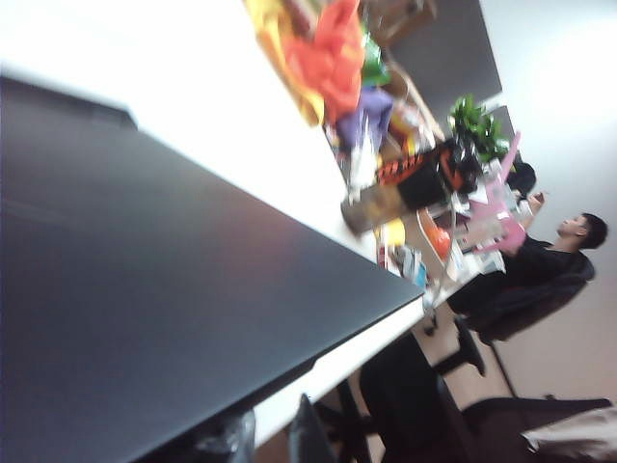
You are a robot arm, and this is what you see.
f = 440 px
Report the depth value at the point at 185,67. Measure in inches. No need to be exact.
18 in.
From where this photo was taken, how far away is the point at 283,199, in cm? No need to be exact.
53 cm.
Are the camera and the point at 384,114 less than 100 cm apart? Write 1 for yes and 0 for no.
1
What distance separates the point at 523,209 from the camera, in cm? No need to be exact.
124 cm.
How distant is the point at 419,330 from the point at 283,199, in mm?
2765 mm.
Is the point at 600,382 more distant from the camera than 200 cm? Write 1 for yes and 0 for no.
1
